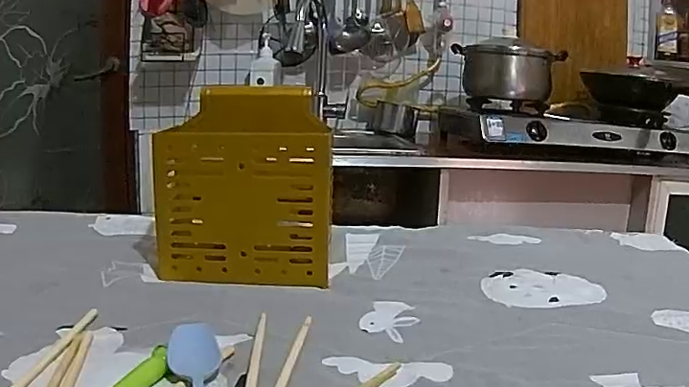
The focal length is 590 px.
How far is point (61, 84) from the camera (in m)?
1.64
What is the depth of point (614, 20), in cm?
184.2
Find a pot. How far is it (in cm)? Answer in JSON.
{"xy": [512, 70], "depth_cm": 145.3}
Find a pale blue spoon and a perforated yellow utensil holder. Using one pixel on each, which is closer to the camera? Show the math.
Pale blue spoon: at (193, 347), depth ≈ 34.3 cm
Perforated yellow utensil holder: at (246, 173), depth ≈ 47.8 cm
Depths: 34.3 < 47.8
Closer to the camera: pale blue spoon
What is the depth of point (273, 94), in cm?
53.4
